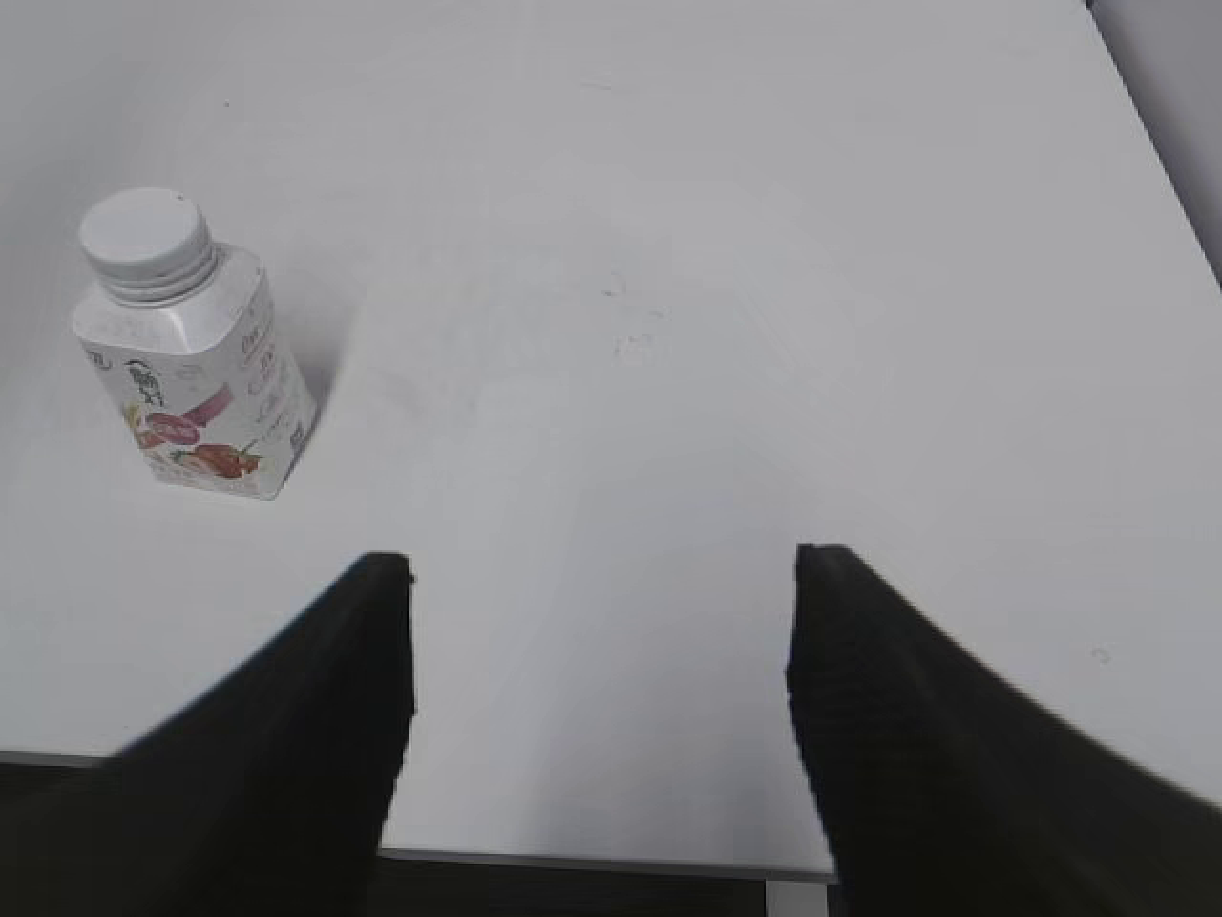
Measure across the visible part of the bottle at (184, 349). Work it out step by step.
Actual size ≈ 6.3 cm
Edge pixels: (108, 391), (271, 303)
Size in the image = √((271 - 108)² + (391 - 303)²) = 185 px
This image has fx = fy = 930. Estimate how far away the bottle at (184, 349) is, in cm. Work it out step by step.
Depth = focal length · actual size / size in the image = 930 · 6.3 / 185 = 31.7 cm
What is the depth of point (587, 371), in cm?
43.5
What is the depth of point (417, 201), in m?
0.495
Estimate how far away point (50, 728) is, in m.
0.330
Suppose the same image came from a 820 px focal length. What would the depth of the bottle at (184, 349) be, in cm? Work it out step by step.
Depth = focal length · actual size / size in the image = 820 · 6.3 / 185 = 27.9 cm
